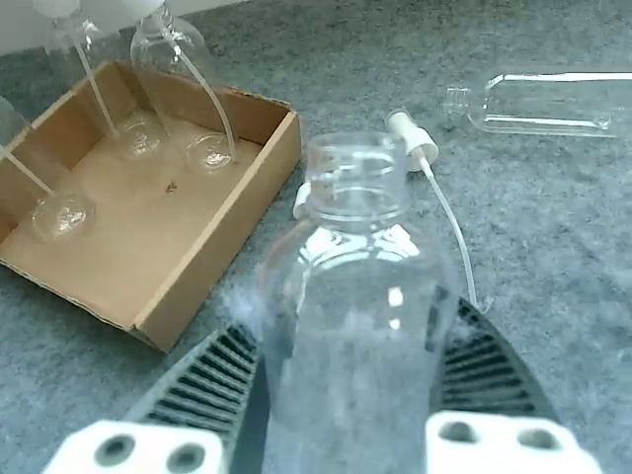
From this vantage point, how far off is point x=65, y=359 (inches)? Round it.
Its depth is about 9 inches.

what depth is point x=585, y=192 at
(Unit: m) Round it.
0.27 meters, roughly.

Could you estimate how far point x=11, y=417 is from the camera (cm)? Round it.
I'd estimate 22 centimeters.

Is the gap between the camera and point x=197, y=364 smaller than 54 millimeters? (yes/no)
No.

